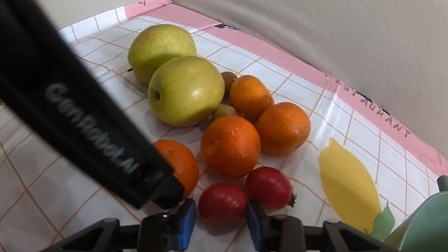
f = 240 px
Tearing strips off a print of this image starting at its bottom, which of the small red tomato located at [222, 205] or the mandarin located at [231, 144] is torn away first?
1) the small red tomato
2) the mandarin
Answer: 1
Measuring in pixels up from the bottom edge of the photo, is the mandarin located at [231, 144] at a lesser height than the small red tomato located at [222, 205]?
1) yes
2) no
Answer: 2
